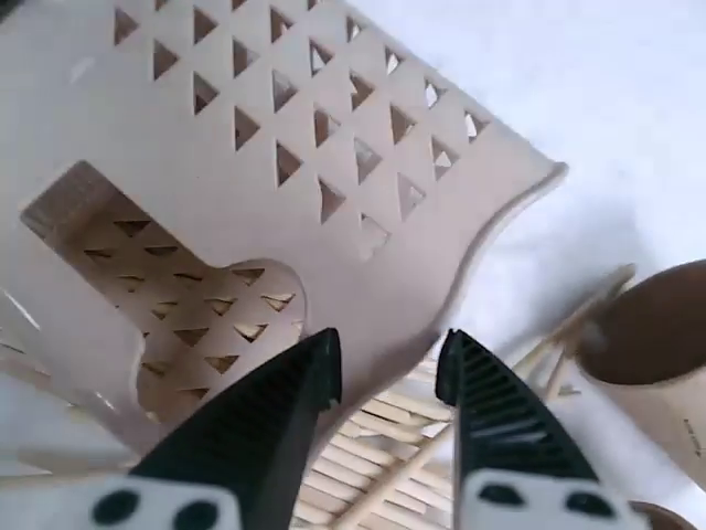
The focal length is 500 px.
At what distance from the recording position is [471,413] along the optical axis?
9.7cm

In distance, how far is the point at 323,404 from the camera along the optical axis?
12.4 cm

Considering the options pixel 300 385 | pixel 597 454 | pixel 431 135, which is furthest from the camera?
pixel 597 454

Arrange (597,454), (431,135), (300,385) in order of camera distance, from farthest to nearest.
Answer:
(597,454) > (431,135) > (300,385)

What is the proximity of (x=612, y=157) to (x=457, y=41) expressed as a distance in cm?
9.1

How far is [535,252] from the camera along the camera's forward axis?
223 millimetres

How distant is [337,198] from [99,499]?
9.5 cm

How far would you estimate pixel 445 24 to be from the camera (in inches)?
9.14

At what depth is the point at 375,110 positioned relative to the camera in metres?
0.153

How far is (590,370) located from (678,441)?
0.038m

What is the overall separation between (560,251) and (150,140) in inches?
6.80

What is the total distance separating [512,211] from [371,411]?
0.101m

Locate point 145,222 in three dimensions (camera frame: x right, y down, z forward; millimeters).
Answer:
(-85, -16, 192)

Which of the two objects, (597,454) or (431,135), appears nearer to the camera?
(431,135)

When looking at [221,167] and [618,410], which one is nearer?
[221,167]

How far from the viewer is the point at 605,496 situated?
7.7 cm

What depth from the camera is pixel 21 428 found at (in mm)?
186

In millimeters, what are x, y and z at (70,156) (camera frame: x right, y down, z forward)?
(-83, -31, 141)

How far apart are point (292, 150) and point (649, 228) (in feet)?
0.580

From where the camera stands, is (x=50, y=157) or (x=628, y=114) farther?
(x=628, y=114)

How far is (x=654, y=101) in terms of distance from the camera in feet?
0.795

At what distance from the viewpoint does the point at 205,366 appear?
7.35 inches

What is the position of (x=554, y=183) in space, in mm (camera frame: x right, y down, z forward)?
(57, -25, 152)
